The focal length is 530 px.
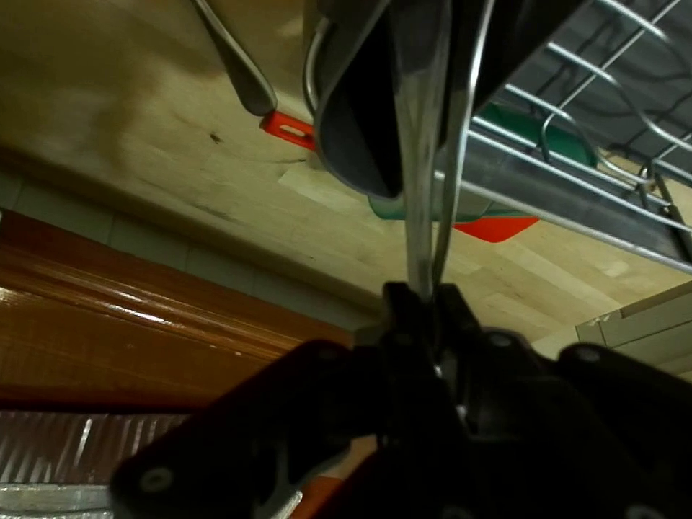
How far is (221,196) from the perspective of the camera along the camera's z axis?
0.45 metres

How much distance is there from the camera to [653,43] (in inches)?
12.04

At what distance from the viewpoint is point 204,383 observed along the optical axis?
0.38 meters

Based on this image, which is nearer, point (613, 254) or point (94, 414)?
point (94, 414)

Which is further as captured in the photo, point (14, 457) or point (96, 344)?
point (14, 457)

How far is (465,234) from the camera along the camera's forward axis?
49.9cm

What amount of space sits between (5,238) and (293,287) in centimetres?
32.6

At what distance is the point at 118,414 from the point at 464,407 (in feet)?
1.19

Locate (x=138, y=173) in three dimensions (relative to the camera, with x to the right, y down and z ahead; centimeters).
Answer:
(-17.1, -7.1, 42.7)

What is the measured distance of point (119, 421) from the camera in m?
0.41

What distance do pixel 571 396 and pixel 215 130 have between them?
346 millimetres

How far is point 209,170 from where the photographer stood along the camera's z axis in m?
0.43

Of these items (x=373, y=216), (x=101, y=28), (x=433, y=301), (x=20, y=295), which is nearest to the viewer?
(x=433, y=301)

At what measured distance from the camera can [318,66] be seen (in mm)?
204

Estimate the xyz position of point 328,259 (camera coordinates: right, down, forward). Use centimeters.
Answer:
(-1.8, 0.0, 52.6)

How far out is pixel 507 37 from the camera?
17.5 cm

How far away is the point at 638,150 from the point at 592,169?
5.4 cm

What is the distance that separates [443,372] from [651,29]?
9.64 inches

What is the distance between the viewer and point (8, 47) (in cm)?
32.8

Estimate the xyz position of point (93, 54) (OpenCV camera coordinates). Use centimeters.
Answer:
(-16.3, -13.2, 33.5)

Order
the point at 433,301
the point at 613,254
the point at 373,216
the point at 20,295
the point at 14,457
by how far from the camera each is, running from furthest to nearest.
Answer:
the point at 613,254, the point at 373,216, the point at 14,457, the point at 20,295, the point at 433,301

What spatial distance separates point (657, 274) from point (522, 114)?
33.7 cm

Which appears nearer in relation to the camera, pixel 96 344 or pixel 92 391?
pixel 96 344
